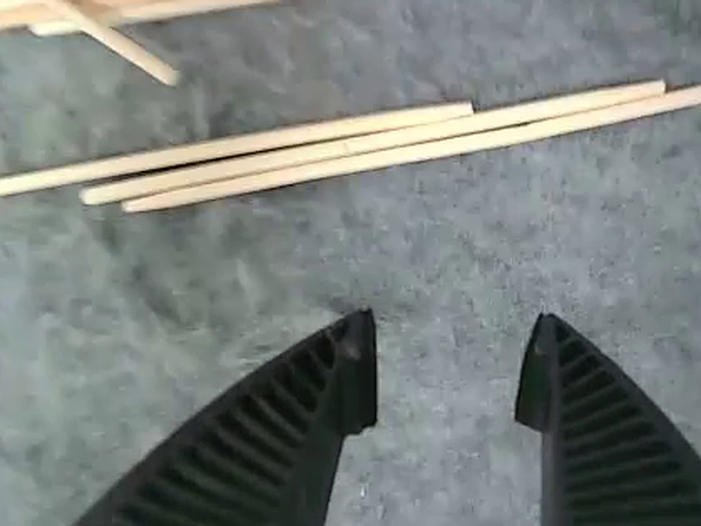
farther target (pixel column 332, row 255, pixel column 671, row 449) ... pixel column 332, row 255
distance between pixel column 111, row 138 and pixel column 671, row 449 (metres) ... 0.222
pixel column 338, row 257 depth estimate (metres) ... 0.257
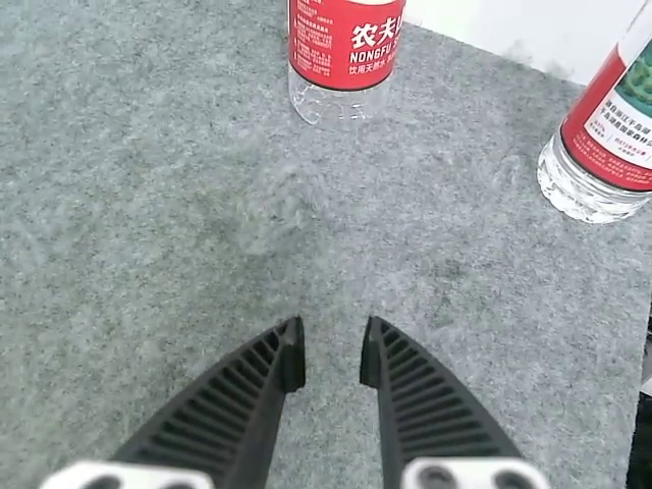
farther target (pixel column 491, row 361, pixel column 535, row 126) ... pixel column 535, row 126
distance between pixel column 614, row 236 and pixel column 398, row 123 (metres) ... 0.154
pixel column 614, row 236 depth estimate (metres) ... 0.287
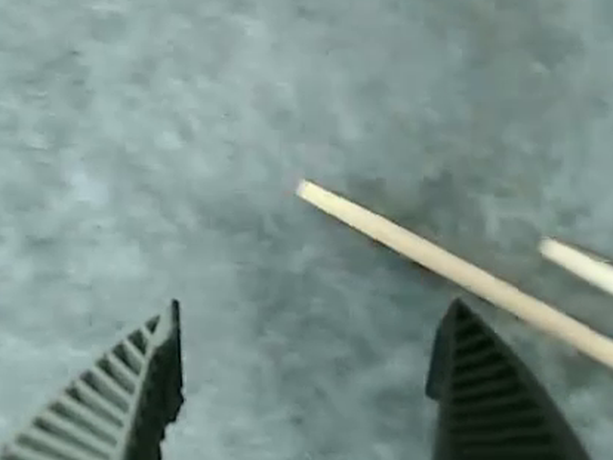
distance between pixel column 175, row 287 and pixel column 95, row 85 (metres) ... 0.047
pixel column 95, row 85 depth estimate (metres) ... 0.142
